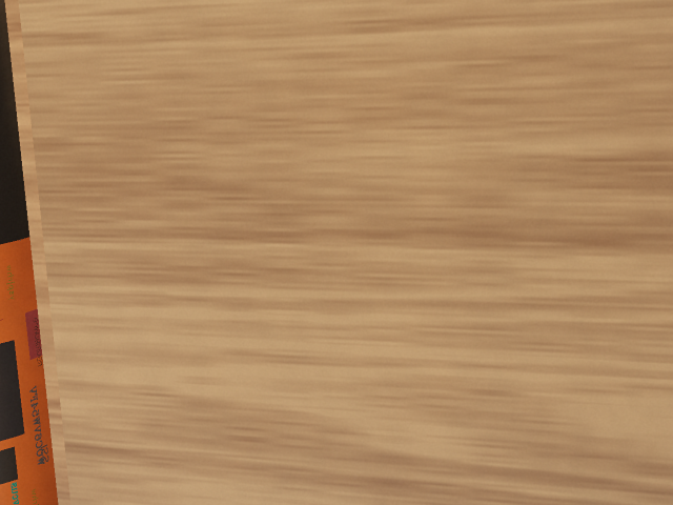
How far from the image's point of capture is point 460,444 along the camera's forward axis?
1.187 feet

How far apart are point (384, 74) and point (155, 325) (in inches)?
4.10

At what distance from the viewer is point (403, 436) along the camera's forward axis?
367 millimetres

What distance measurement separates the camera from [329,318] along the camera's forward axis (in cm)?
36.7

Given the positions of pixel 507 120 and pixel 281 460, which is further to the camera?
pixel 281 460

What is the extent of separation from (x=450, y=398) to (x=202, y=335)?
7.6 centimetres

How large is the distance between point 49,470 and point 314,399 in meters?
0.15

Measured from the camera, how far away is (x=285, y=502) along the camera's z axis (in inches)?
15.14

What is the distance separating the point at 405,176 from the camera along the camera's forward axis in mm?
350

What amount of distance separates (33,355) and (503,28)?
0.22 meters

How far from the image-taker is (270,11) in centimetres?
35.3

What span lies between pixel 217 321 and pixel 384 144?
0.244 ft

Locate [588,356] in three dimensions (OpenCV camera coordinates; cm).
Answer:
(6.7, 2.7, 34.4)

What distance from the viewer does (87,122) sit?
38.0 centimetres

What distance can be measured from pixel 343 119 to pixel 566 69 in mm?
62

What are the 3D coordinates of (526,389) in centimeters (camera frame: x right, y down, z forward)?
(5.1, 3.7, 35.2)

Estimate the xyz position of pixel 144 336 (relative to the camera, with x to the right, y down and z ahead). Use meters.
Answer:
(-0.057, 0.025, 0.389)

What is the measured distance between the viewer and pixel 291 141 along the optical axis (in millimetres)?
359

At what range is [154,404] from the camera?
39.3cm
